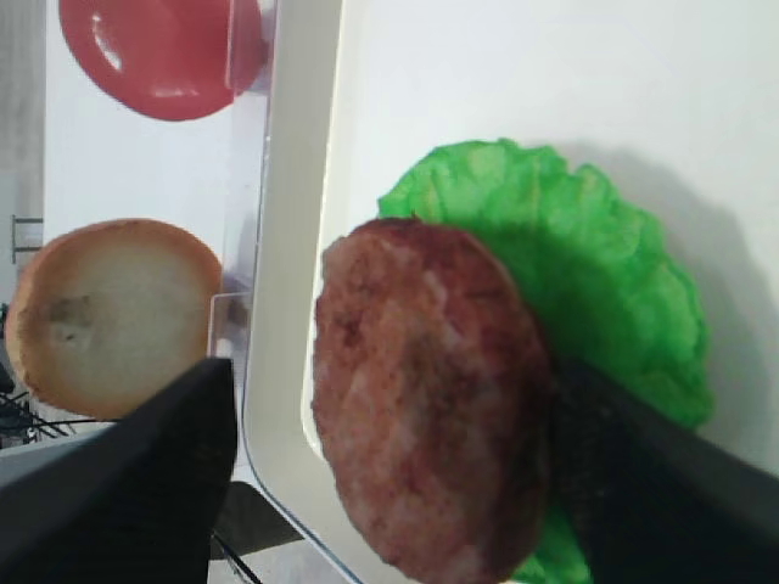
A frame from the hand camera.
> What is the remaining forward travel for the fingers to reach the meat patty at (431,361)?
0.8 cm.
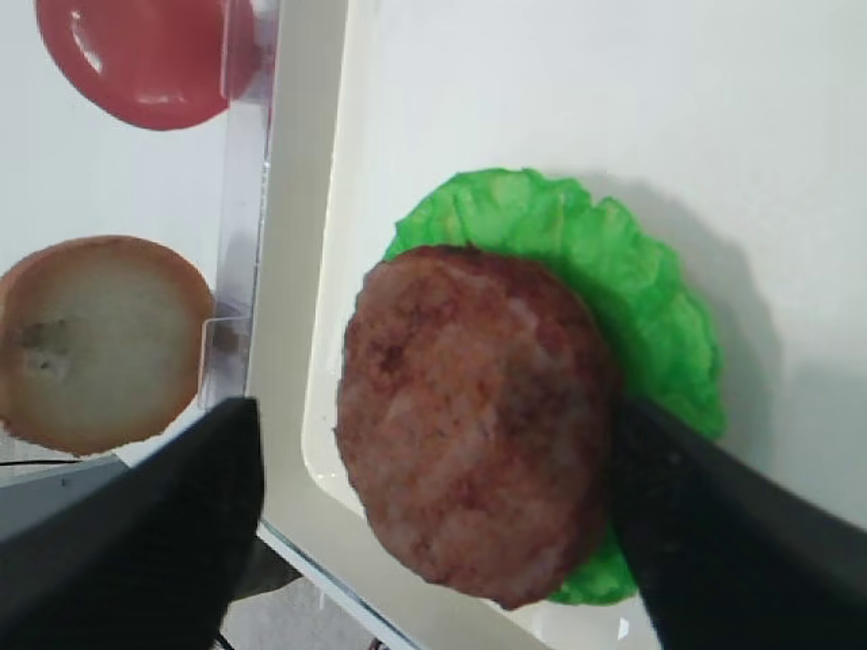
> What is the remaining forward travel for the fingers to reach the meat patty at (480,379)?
3.9 cm.
